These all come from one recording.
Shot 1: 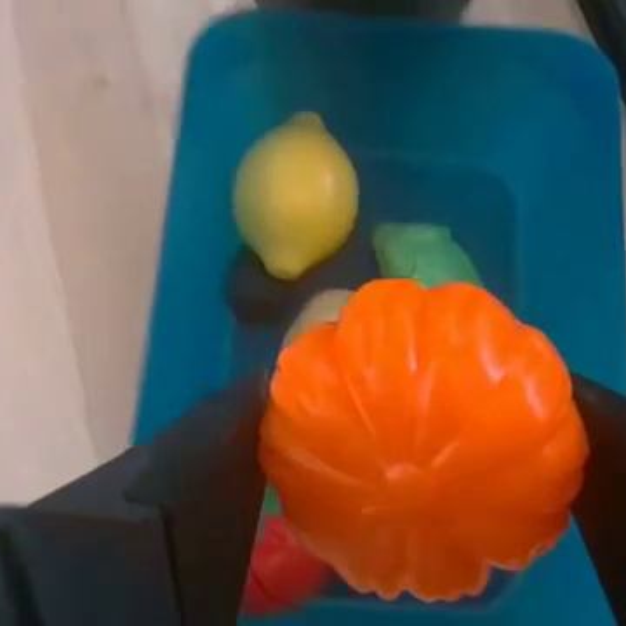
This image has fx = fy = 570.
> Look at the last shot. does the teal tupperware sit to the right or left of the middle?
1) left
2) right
2
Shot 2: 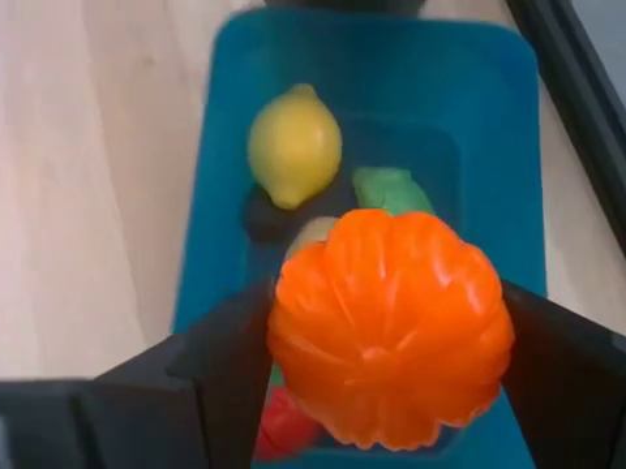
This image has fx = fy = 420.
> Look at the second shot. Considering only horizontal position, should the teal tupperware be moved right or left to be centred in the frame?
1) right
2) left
2
